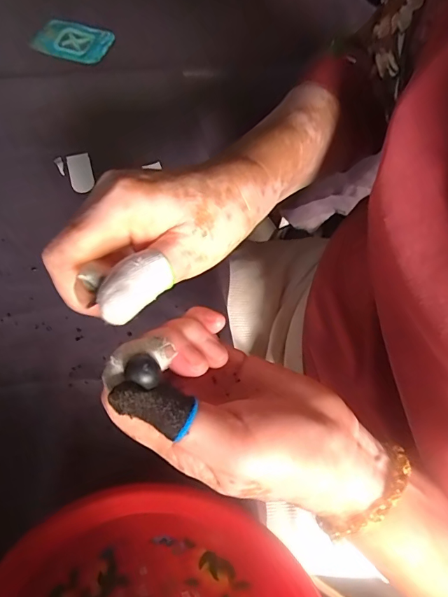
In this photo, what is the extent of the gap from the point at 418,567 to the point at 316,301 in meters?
0.20

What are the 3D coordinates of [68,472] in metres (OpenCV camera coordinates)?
(-0.118, 0.133, 0.297)

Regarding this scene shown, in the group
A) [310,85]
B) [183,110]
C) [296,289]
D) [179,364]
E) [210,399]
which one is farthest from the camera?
[183,110]

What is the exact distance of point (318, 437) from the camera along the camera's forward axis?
0.18 metres

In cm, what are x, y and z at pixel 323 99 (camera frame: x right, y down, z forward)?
(6.4, -13.2, 30.5)

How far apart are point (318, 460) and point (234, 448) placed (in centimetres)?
3.7

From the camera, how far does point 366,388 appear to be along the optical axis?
28.9 cm

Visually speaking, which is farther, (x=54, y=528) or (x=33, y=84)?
(x=33, y=84)

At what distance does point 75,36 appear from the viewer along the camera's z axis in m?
0.53

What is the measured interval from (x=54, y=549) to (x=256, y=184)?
0.27 m

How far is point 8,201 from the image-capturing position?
402 millimetres

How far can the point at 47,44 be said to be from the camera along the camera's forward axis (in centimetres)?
52.4

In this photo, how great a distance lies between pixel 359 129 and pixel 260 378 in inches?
9.47

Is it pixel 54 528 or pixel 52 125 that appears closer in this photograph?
pixel 54 528

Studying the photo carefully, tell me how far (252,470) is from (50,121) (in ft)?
1.46

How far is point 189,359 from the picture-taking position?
191 millimetres

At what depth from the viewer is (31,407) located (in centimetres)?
31.4

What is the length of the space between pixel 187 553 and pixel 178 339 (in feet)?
0.61

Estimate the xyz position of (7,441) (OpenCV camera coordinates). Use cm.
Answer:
(-16.7, 11.1, 29.9)

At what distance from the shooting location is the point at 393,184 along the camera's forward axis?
0.806 ft

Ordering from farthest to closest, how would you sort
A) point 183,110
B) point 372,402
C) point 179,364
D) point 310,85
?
point 183,110
point 310,85
point 372,402
point 179,364

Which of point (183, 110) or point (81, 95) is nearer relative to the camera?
point (81, 95)

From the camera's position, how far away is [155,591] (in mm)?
270
